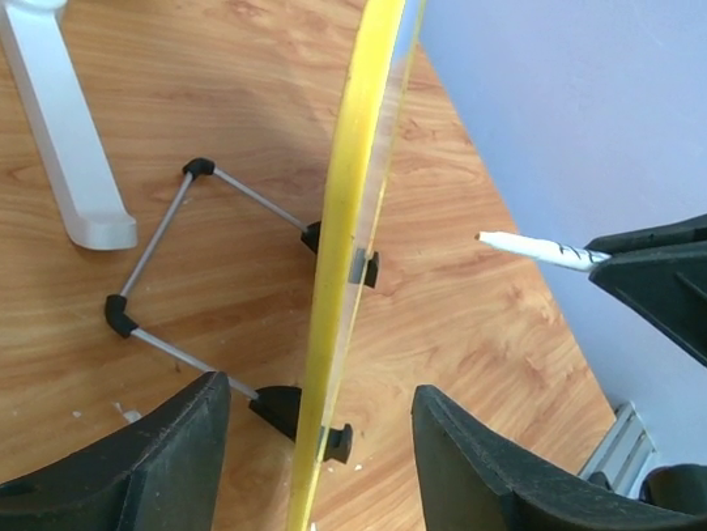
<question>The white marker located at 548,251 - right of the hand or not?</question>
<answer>Yes.</answer>
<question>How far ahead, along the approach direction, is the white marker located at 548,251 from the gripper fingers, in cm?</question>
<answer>Roughly 10.7 centimeters.</answer>
